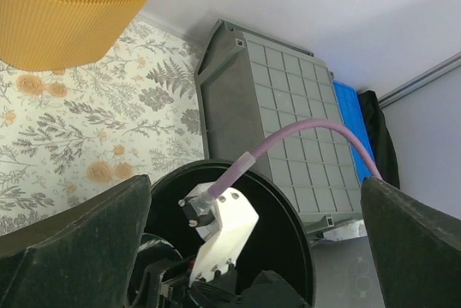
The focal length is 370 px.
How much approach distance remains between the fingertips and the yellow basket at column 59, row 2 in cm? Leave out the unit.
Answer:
34.6
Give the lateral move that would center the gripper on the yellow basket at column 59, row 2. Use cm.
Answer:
left by 25.6
